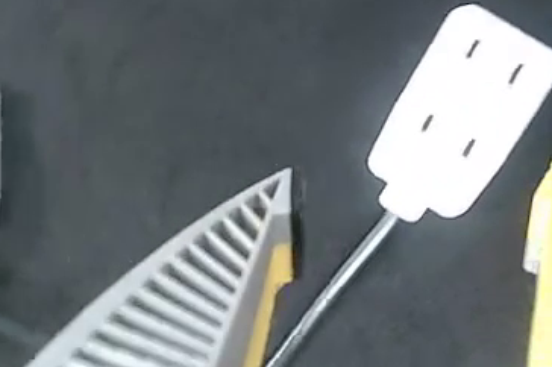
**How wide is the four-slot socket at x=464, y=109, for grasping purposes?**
About 3 centimeters across.

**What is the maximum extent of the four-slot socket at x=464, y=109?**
Best guess, 6 centimeters.

